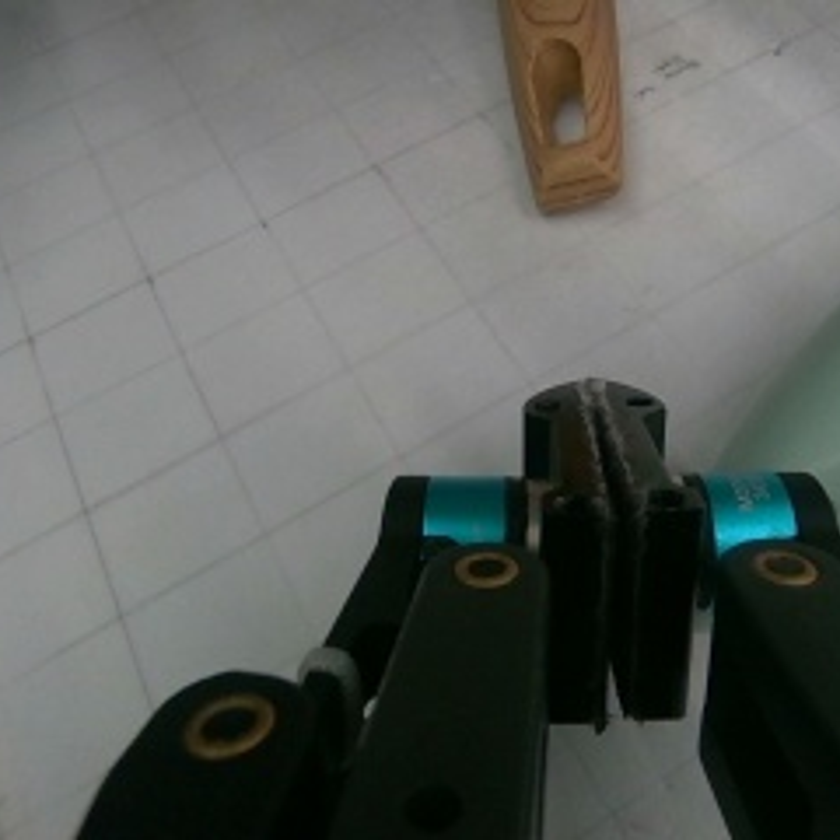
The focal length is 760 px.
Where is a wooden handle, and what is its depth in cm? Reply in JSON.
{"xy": [561, 50], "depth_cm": 13.5}
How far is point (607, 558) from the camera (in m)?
0.075
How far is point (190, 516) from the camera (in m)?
0.118
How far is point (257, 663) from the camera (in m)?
0.107
